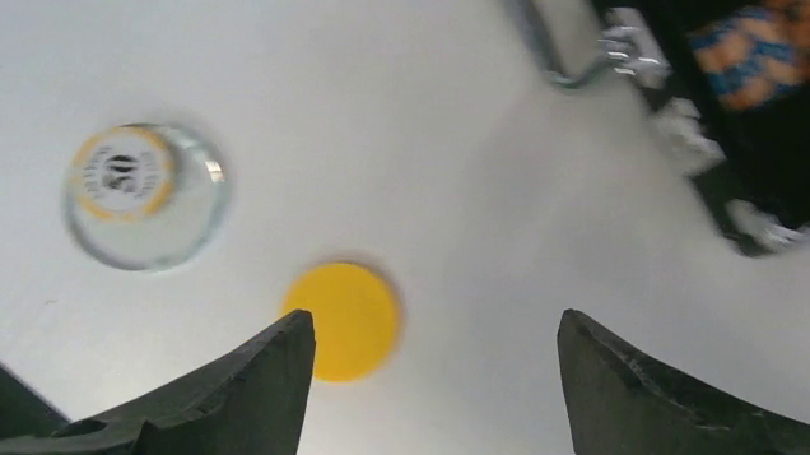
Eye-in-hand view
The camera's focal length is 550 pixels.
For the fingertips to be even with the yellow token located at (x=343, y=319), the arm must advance four centimetres.
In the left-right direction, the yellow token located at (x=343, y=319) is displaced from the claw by four centimetres to the left.
